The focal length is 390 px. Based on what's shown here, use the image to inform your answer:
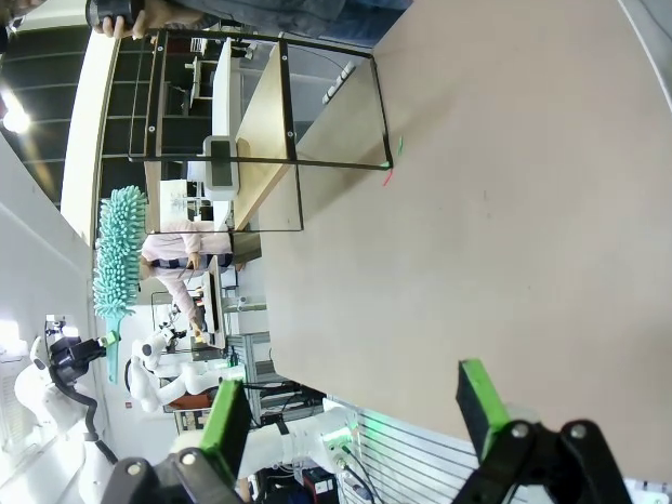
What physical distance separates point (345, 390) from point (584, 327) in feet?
1.761

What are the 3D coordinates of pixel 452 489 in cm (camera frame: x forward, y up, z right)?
(64.2, -46.8, 23.0)

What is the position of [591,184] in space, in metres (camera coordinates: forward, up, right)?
(0.277, 0.058, 0.216)

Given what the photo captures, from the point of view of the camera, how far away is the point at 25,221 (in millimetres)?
2635

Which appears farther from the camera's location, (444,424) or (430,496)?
(430,496)

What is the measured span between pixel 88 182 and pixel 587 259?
5.862 meters

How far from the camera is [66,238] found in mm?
3875

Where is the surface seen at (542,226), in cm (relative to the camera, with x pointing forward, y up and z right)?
(32.9, 2.5, 19.4)

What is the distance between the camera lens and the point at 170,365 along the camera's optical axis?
2104mm

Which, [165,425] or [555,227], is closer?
[555,227]

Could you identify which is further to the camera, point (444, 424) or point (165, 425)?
point (165, 425)

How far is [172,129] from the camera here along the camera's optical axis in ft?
17.973

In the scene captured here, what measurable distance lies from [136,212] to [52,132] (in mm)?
5310

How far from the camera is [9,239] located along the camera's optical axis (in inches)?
90.76

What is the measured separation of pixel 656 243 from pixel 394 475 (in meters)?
0.833

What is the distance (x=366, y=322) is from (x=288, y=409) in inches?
81.01

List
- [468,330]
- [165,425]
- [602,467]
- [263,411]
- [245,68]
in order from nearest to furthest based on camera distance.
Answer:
1. [602,467]
2. [468,330]
3. [245,68]
4. [263,411]
5. [165,425]

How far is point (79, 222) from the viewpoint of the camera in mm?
4658

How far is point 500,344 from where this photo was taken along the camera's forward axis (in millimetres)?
382

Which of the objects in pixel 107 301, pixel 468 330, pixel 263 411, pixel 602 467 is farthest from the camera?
pixel 263 411

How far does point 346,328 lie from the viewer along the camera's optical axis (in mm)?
726

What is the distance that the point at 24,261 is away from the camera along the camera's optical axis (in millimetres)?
2624

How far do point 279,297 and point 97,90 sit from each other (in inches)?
215.78
